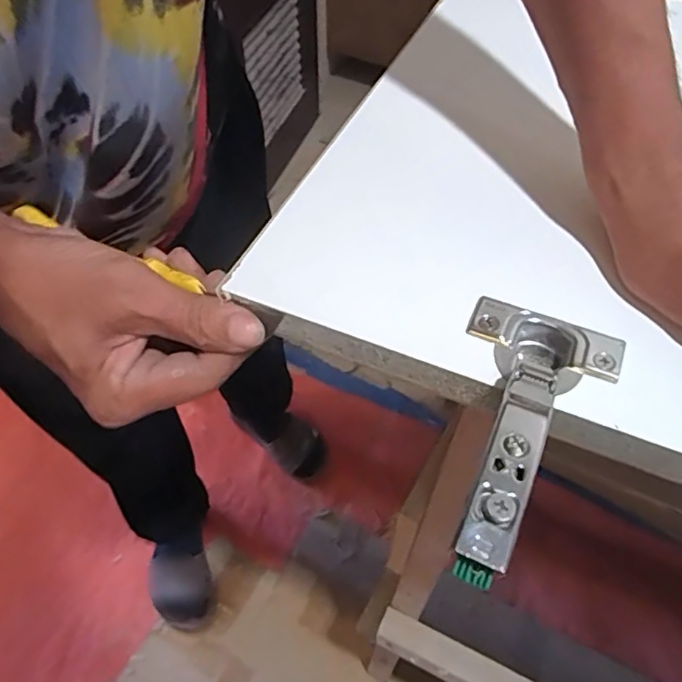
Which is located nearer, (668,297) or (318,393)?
(668,297)

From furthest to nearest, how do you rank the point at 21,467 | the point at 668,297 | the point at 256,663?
the point at 21,467 → the point at 256,663 → the point at 668,297

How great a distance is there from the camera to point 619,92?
0.771ft

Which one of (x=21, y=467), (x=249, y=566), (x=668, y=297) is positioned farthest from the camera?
(x=21, y=467)

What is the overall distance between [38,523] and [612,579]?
1.07 m

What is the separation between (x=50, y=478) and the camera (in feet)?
3.87

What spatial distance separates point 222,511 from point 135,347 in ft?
2.96

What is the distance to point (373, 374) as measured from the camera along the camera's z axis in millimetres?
1296

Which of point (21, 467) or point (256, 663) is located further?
point (21, 467)

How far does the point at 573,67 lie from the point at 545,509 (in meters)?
1.02

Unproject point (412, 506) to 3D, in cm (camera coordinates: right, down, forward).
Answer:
(6.1, 14.2, 50.0)

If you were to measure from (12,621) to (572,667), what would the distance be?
951mm

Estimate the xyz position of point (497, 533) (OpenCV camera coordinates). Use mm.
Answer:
(46, 57, 173)

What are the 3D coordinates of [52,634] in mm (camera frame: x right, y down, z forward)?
(-512, 521, 1036)

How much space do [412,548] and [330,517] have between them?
1.837 feet

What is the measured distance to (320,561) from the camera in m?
1.04

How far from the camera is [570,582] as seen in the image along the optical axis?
3.338 feet

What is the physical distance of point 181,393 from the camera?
0.26m

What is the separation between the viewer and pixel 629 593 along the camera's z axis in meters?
0.99

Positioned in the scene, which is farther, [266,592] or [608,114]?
[266,592]

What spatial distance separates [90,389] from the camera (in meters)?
0.24

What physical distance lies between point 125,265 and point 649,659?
1.04 metres

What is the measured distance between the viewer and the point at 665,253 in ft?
0.77
